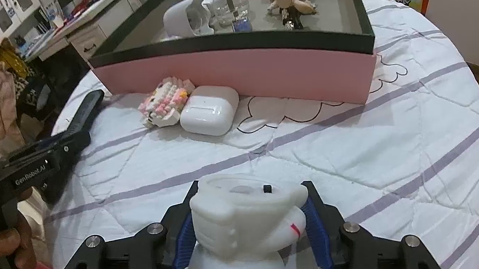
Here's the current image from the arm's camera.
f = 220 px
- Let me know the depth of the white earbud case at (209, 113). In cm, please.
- The depth is 15.8 cm.
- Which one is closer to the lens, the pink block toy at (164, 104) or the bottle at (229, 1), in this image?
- That's the pink block toy.
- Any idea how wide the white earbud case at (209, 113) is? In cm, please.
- It's about 4.0 cm across.
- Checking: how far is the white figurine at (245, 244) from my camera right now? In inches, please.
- I'd estimate 3.1 in.
